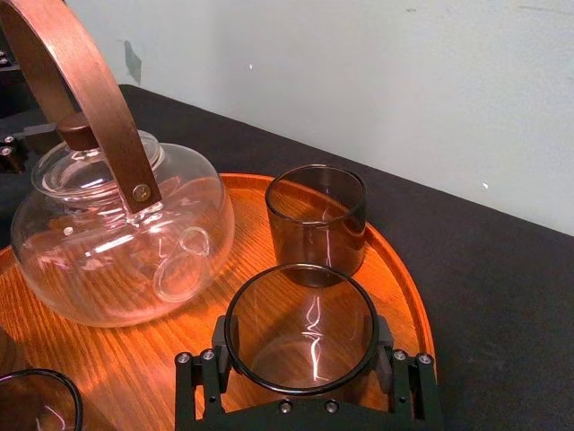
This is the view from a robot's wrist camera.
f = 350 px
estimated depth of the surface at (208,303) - 247 millimetres.
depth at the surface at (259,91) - 458 millimetres.
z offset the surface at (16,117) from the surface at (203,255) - 422 millimetres.
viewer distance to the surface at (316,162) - 398 millimetres.
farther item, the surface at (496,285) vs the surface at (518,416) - The surface at (496,285).
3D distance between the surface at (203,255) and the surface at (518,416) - 189 millimetres.
